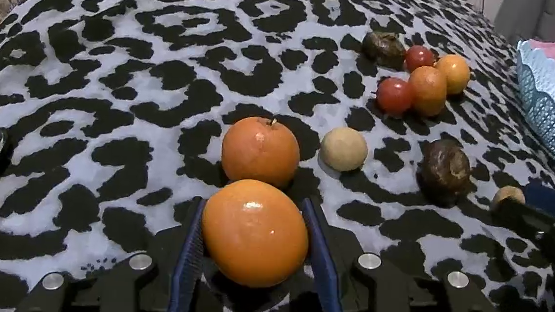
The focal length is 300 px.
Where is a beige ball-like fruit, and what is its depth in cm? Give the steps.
Location: (343, 149)
Opposite edges: (334, 170), (353, 129)
Size in the image = √((353 − 334)² + (170 − 129)²) = 45 px
True size ≈ 2.6 cm
Depth = focal length × true size / size in the image = 300 × 2.6 / 45 = 17.3 cm
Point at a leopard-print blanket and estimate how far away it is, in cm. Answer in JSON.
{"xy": [170, 39], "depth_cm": 23.0}
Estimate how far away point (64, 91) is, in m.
0.175
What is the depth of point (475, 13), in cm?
45.7
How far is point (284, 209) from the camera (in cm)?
10.0
